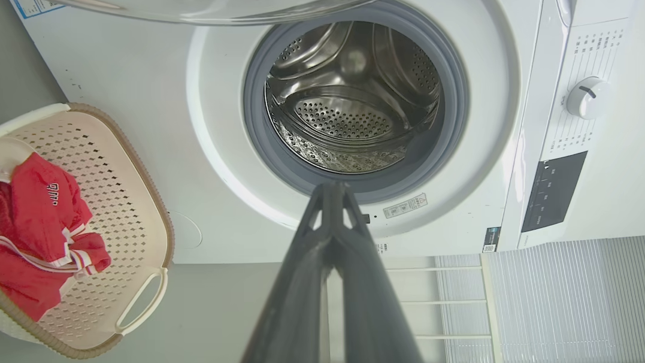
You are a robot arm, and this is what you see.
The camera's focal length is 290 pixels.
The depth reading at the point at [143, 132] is 501mm.
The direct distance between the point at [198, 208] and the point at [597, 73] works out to 691mm.
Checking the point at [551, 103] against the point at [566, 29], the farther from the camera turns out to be the point at [551, 103].
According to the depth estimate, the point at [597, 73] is 377mm from the camera.
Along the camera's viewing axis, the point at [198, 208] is 587mm out.
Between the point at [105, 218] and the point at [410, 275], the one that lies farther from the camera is the point at [410, 275].
